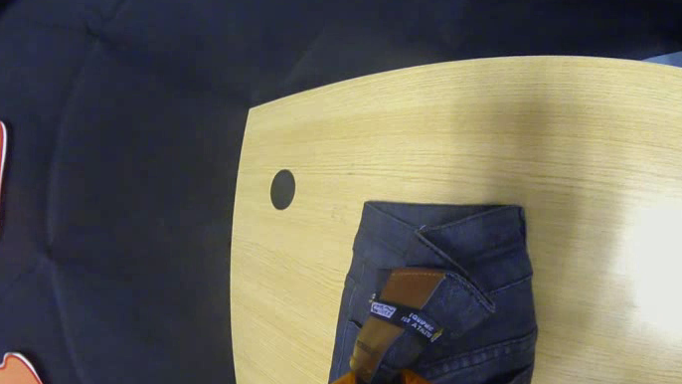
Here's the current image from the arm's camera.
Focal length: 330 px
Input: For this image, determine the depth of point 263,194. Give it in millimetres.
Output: 443mm
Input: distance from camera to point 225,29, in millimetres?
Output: 449mm
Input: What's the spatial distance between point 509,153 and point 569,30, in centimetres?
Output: 65.6cm
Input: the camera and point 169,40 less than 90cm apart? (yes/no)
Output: yes
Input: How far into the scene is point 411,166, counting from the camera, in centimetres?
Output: 28.1cm
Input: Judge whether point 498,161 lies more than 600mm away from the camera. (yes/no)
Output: no
